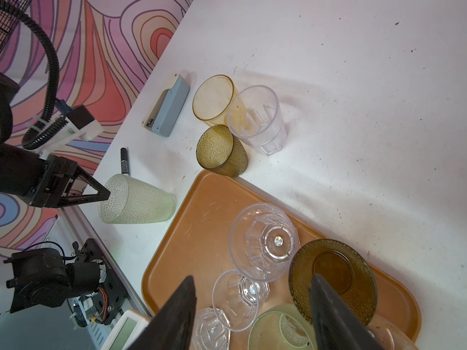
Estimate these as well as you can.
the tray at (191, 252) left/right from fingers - left: 10.4 centimeters
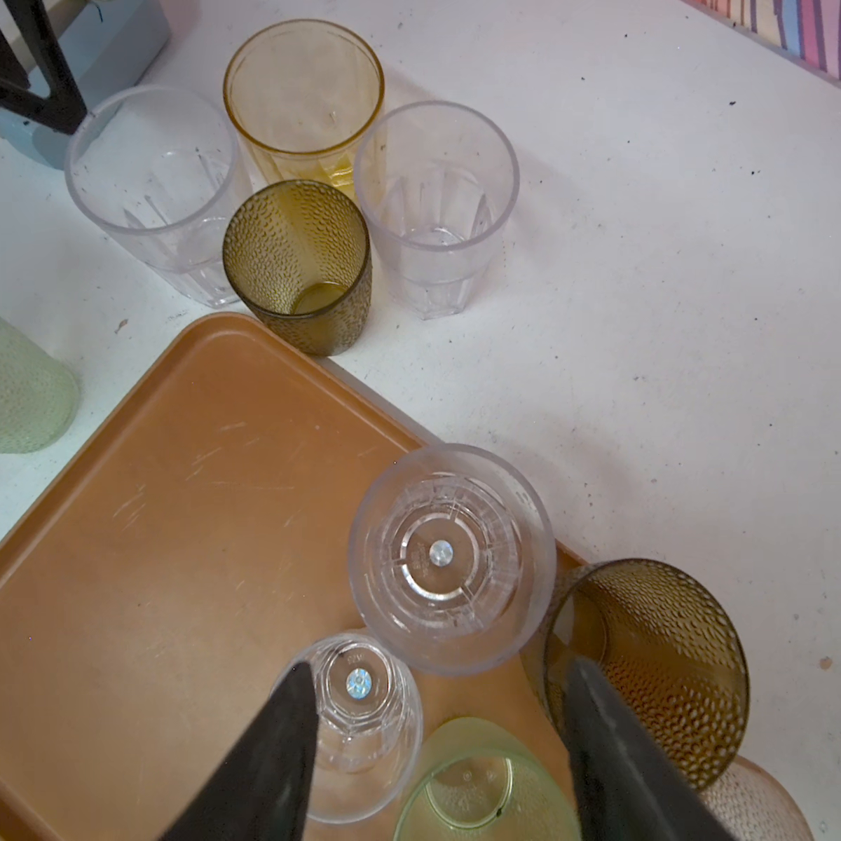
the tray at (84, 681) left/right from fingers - left: 18.4 centimeters
